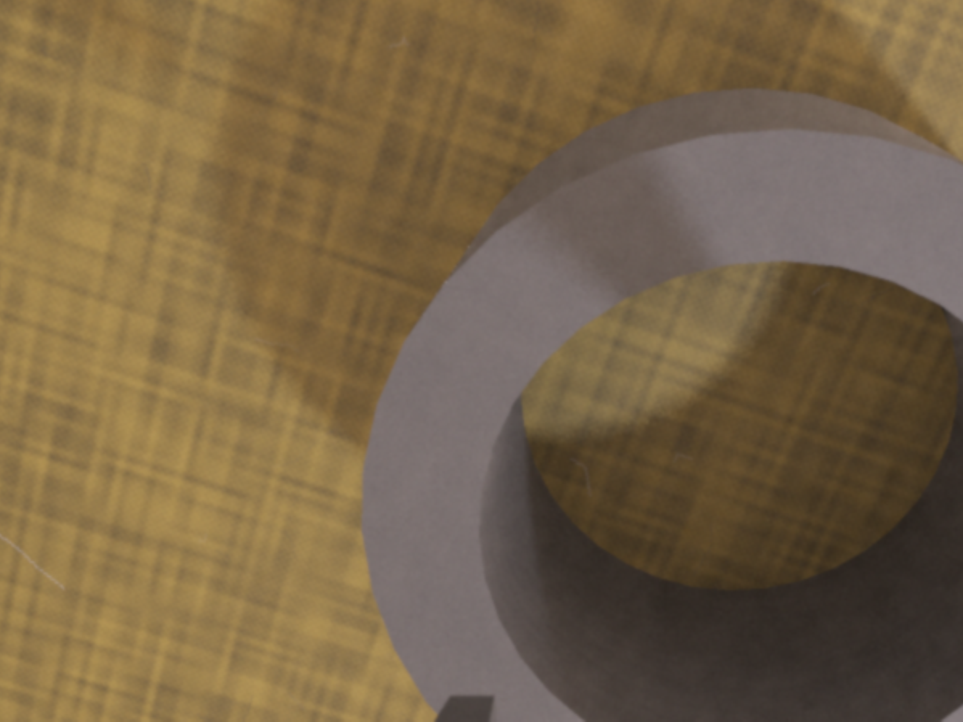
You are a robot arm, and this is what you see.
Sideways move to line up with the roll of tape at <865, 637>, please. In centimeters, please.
2.8 right
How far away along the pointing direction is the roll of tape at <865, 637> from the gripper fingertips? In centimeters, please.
5.8
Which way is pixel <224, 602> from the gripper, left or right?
left
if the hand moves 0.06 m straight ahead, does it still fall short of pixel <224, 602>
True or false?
True
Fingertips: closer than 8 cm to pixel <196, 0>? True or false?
False
